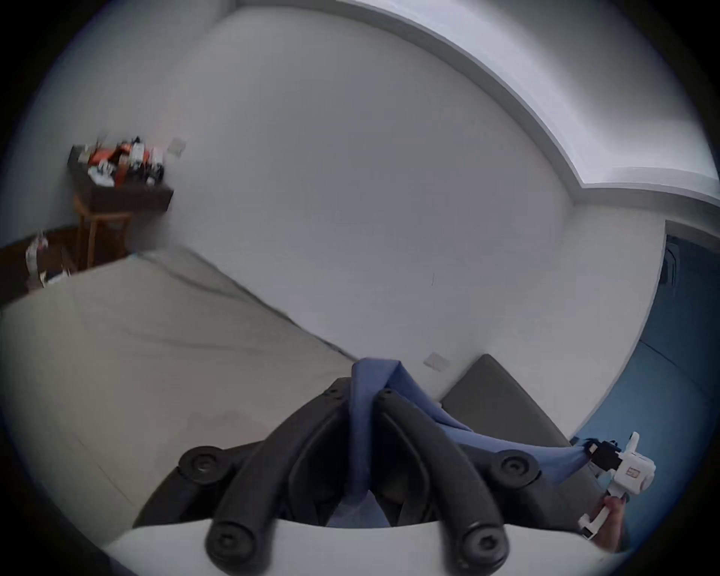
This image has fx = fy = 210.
Find the real distance, not the image one, between pixel (478, 163) and pixel (239, 382). In millimeters, please. -> 1548 millimeters.
I'd like to know the distance between pixel (524, 369) and pixel (262, 275). In millimeters, please. -> 1701 millimeters.
Checking: how far is pixel (524, 369) from my camera right now? In millimeters, please. -> 1037 millimeters.
How long would a straight line from pixel (215, 314) to pixel (324, 198) be? In millimeters, please. -> 760 millimeters.
For this image, determine the depth of pixel (324, 198). In millimeters, please. -> 1010 millimeters.
